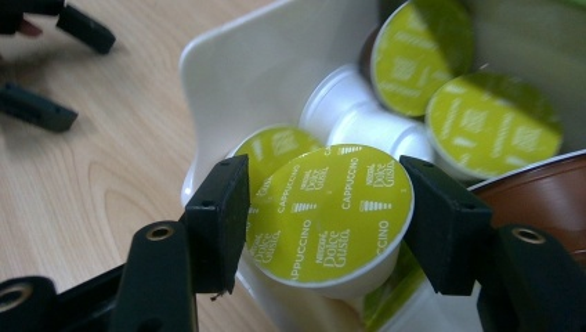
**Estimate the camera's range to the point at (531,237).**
6.4 centimeters.

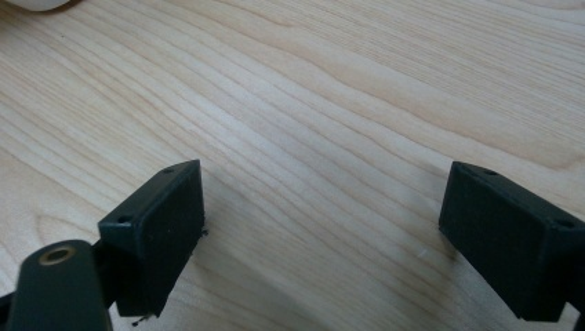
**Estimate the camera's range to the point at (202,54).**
14.0 centimeters.

